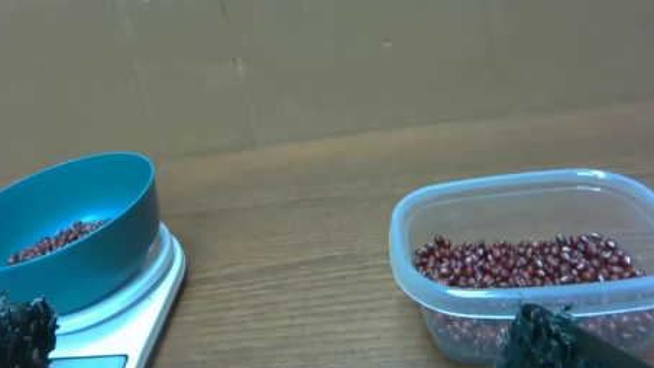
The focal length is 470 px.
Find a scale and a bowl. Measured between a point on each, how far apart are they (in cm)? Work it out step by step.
Scale: at (109, 332), depth ≈ 34.4 cm
Bowl: at (100, 186), depth ≈ 44.9 cm
Gap across the image ≈ 11.1 cm
Depth gap = 44.9 − 34.4 = 10.5 cm
Straight-line distance = √(gap across the image² + depth gap²) = √(11.1² + 10.5²) = 15.3 cm
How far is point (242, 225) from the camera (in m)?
0.48
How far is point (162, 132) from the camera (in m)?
0.67
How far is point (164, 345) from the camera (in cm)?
35.5
